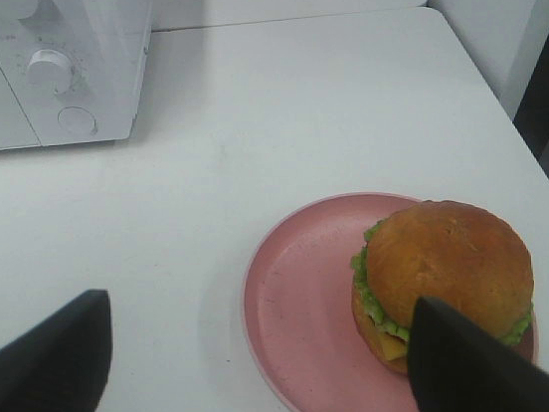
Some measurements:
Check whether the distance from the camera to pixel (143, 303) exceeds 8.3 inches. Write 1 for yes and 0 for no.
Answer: 1
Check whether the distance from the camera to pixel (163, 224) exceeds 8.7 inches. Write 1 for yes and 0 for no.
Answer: 1
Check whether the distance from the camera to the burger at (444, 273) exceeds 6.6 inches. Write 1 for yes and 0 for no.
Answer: 1
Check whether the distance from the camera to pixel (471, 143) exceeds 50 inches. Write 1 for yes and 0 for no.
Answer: 0
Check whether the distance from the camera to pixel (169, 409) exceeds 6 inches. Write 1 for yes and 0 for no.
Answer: 1
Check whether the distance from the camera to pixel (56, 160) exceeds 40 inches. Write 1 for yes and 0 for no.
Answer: 0
